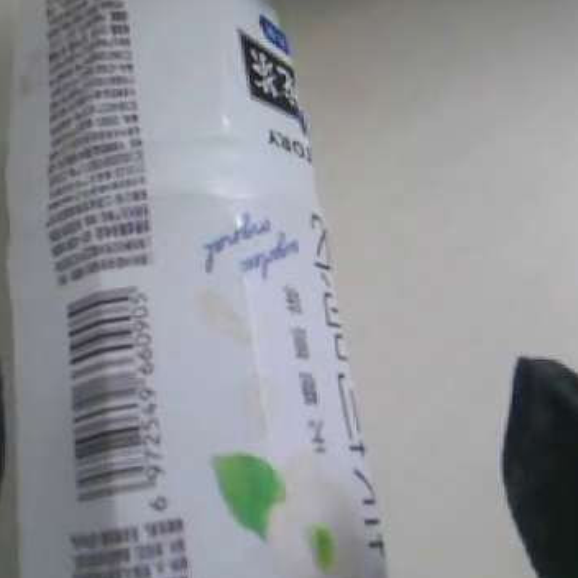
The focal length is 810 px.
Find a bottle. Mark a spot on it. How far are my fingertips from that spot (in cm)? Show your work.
Where the fingertips would meet: pixel (267, 412), depth ~ 12.0 cm
Bottle: pixel (196, 480), depth ~ 11.7 cm
Ahead = object depth - fingertip depth = 11.7 - 12.0 = -0.3 cm
Right of the fingertips ~ -1.0 cm
Down from the fingertips ~ 0.9 cm
Total distance = sqrt(ahead**2 + right**2 + down**2) = sqrt((-0.3)**2 + (-1.0)**2 + 0.9**2) = 1.4 cm
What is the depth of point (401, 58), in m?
0.226
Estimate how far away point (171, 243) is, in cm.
13.3
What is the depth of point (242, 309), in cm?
13.1
